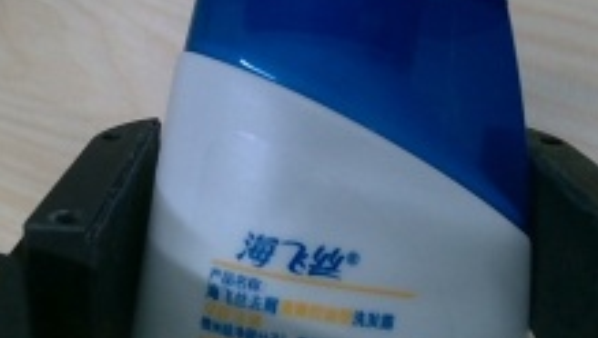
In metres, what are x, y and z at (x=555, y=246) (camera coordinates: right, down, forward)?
(0.034, 0.010, 0.082)

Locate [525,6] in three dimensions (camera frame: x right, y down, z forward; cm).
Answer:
(6.2, -4.5, 16.3)

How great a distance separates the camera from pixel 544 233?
3.32 inches

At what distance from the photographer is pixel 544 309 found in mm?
86

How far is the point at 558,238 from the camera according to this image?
8.1cm

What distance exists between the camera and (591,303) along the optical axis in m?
0.075

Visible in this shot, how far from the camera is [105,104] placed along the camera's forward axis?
0.164m

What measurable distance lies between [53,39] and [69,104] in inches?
0.93

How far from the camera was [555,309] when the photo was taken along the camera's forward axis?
0.272 feet

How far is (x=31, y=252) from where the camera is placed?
0.221ft

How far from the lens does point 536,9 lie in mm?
162

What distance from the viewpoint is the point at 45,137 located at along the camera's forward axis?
163 mm

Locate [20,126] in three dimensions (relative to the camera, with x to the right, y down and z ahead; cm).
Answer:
(-8.0, -1.2, 16.5)

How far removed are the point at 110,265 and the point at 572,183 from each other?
59 mm
